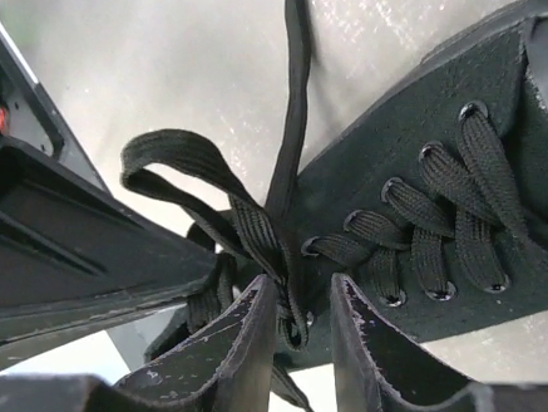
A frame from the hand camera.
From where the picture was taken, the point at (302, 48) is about 20.3 centimeters away.
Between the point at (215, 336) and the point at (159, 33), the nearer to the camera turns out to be the point at (215, 336).
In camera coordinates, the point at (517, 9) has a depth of 12.4 centimeters.
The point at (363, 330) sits 9.8 centimeters from the camera.
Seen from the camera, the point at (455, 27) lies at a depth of 16.4 centimeters.
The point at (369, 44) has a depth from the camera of 18.7 centimeters.
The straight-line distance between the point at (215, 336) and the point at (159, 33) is 21.2 centimeters.
